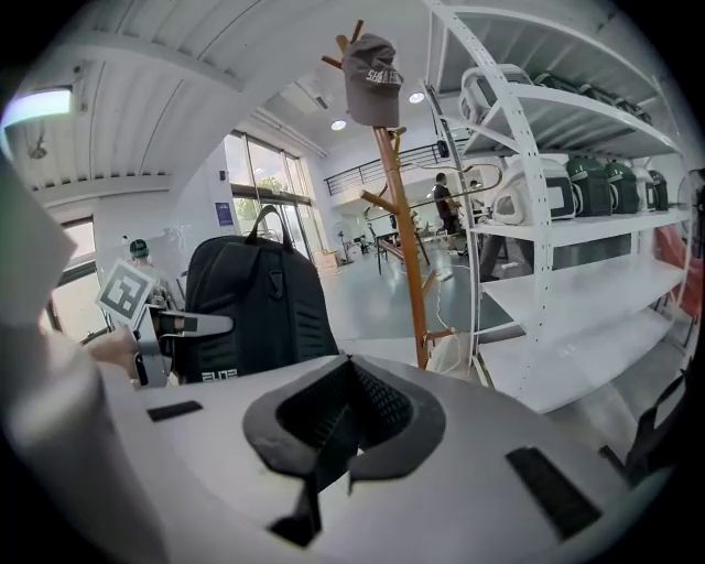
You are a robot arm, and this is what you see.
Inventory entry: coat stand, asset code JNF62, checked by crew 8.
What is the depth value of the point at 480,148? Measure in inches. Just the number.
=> 23.9
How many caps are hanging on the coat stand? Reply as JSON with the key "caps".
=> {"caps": 1}
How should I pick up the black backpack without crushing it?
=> Lift it by the loop handle at the top.
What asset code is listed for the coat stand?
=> JNF62
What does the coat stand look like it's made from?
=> Brown wood
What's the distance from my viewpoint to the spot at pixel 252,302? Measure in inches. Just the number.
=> 9.7
